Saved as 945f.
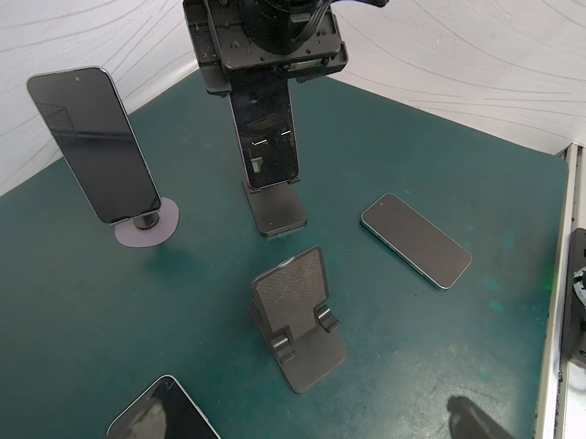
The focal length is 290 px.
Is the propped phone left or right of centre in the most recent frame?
Left.

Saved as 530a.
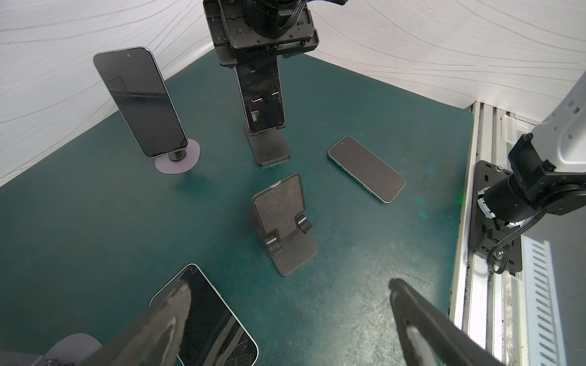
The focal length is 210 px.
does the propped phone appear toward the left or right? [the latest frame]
Left.

